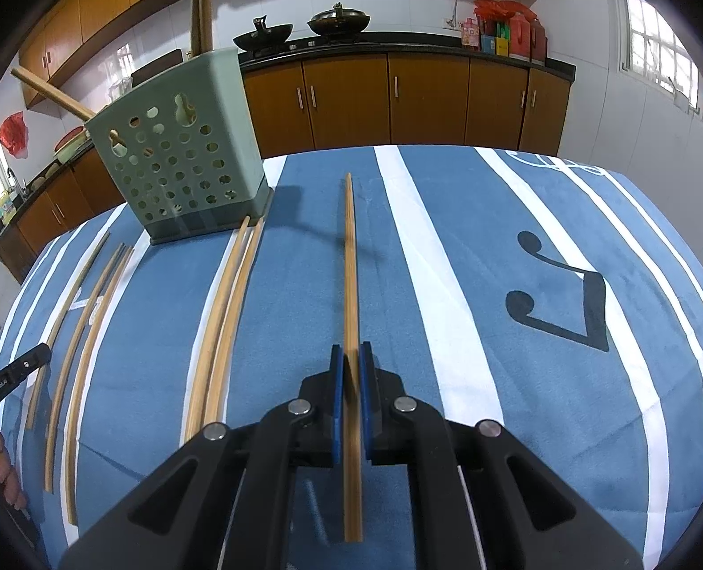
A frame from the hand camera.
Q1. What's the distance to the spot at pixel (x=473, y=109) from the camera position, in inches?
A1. 43.3 inches.

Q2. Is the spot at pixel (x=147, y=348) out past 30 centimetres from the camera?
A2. No.

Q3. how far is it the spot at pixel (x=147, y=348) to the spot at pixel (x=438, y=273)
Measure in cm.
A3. 19.6 centimetres.

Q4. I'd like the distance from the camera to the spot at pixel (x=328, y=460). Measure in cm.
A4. 5.9 centimetres.

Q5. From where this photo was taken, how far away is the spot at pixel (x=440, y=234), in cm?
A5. 18.7 centimetres.

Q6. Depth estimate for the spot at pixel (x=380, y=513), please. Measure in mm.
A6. 82 millimetres.

